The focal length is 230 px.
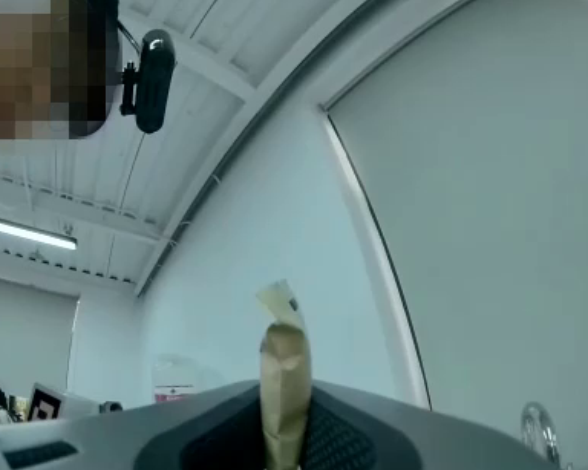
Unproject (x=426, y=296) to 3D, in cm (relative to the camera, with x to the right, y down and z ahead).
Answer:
(40.6, 17.8, 63.5)

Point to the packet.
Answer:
(280, 388)

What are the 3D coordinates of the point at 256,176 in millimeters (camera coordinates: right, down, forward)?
(-223, -353, 1374)

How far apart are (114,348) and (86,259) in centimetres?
144.5

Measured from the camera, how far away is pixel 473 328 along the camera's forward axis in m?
0.505

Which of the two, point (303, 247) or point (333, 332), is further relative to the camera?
point (303, 247)

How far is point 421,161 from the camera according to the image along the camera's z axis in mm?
802

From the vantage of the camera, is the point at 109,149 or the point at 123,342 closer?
the point at 109,149

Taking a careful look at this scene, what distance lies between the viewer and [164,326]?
198.3 centimetres

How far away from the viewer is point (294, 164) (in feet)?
3.624

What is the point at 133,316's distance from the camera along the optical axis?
3.203 meters

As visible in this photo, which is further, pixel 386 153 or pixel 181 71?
pixel 181 71

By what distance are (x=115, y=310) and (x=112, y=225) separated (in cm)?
193.3

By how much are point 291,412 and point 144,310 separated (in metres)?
4.023

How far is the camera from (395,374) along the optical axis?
48.3cm

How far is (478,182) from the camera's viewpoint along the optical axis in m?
0.627

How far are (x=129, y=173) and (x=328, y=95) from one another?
181.1 centimetres

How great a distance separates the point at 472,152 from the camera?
26.27 inches
